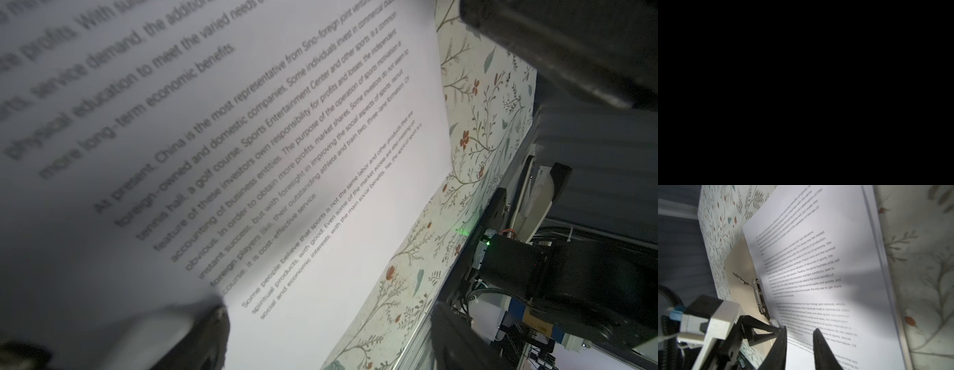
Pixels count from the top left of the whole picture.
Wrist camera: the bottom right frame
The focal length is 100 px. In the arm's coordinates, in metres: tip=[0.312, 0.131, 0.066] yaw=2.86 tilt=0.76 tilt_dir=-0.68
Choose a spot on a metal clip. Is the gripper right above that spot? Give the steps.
Metal clip: pixel (759, 295)
Spot straight below the gripper: (827, 310)
Gap right in the picture ≈ -0.170 m
Gap up in the picture ≈ -0.023 m (measured in the arm's xy plane; from this camera angle, the point appears above the landing spot)
Picture right, in the arm's axes = (cos(yaw), sin(yaw)) = (cos(2.86), sin(2.86)) = (-0.961, 0.278)
Picture up, in the arm's axes = (-sin(yaw), cos(yaw)) = (-0.278, -0.961)
Move = gap right * picture right + gap up * picture up = -0.170 * (-0.961, 0.278) + (-0.023) * (-0.278, -0.961) = (0.170, -0.025) m
Goal = tip + move = (0.312, 0.131) + (0.170, -0.025) = (0.482, 0.106) m
Distance to move = sqrt(0.170^2 + (-0.025)^2) = 0.172 m
Lined up (within 0.02 m)? 0.172 >= 0.02, so no
